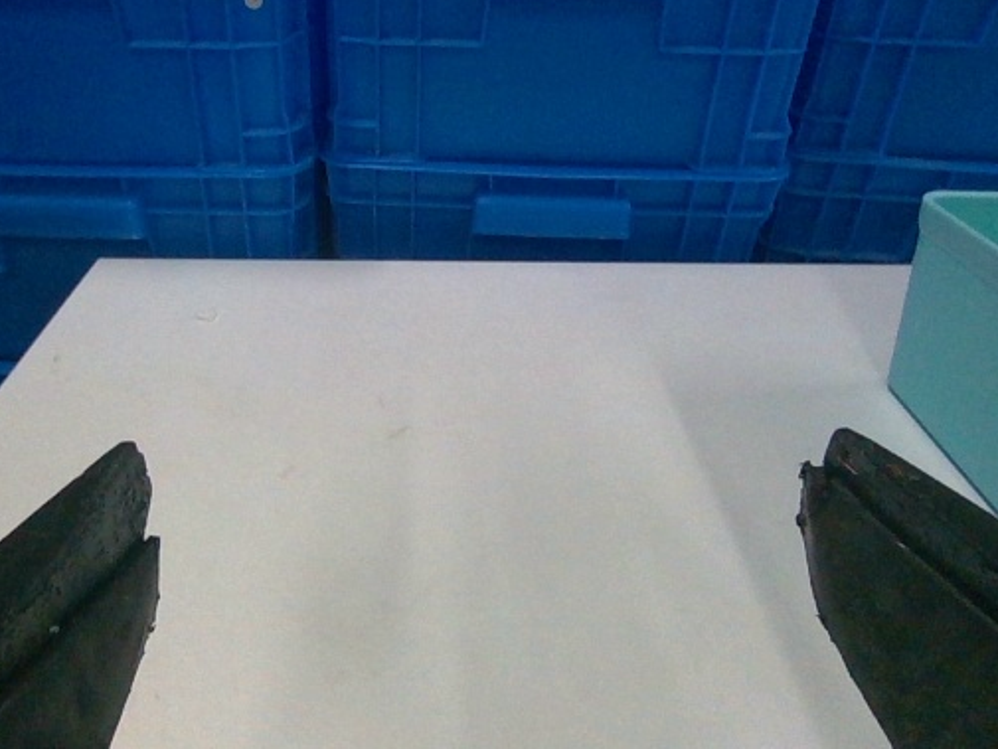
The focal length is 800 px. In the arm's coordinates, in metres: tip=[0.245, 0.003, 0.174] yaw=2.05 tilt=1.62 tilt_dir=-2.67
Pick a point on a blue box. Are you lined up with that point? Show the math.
Blue box: pixel (969, 336)
Going straight down, the gripper lands: below the picture
Gap right in the picture ≈ 0.231 m
Gap up in the picture ≈ 0.216 m
Picture right, in the arm's axes = (cos(yaw), sin(yaw)) = (cos(2.05), sin(2.05)) = (-0.461, 0.887)
Picture up, in the arm's axes = (-sin(yaw), cos(yaw)) = (-0.887, -0.461)
Move = gap right × picture right + gap up × picture up = 0.231 × (-0.461, 0.887) + 0.216 × (-0.887, -0.461) = (-0.298, 0.105) m
Target = tip + move = (0.245, 0.003) + (-0.298, 0.105) = (-0.053, 0.108) m
Length of the move = √((-0.298)² + 0.105²) = 0.316 m
Lined up (within 0.02 m)? 0.316 ≥ 0.02, so no
